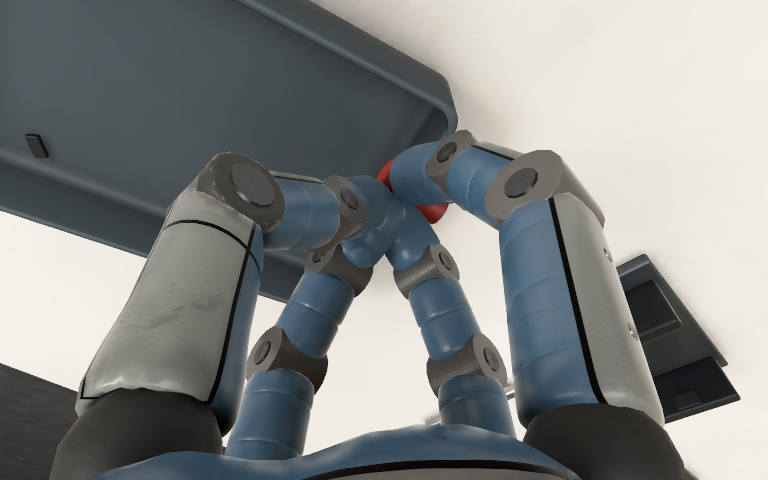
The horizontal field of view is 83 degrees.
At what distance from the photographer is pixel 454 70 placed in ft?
0.630

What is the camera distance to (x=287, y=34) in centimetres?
17.9

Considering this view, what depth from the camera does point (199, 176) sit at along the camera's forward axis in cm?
7.1

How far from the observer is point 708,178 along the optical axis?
0.750 feet

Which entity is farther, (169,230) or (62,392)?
(62,392)

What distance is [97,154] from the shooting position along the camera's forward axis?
21.5 cm

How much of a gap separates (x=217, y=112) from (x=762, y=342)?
0.398 m

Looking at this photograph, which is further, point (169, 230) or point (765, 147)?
point (765, 147)

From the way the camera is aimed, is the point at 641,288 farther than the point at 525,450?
Yes

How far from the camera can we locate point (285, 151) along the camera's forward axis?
8.43 inches

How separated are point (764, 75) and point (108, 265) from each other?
35.9cm

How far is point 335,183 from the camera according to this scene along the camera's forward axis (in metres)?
0.098

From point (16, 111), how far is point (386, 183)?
0.632 ft

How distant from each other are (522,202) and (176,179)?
20.3cm

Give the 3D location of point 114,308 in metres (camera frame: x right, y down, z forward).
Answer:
(-0.184, 0.047, 0.299)

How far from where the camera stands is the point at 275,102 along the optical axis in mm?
198

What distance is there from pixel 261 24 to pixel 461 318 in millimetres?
143

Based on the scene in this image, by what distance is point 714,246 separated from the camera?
0.853 ft

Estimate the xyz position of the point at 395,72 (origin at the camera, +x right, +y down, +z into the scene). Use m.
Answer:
(0.004, -0.061, 0.160)

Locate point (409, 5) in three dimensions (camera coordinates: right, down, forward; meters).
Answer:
(0.010, -0.094, 0.175)

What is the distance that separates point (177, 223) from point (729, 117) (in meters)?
0.246

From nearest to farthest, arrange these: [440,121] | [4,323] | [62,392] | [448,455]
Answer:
1. [448,455]
2. [440,121]
3. [4,323]
4. [62,392]

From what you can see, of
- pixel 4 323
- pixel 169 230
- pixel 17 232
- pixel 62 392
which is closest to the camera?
pixel 169 230
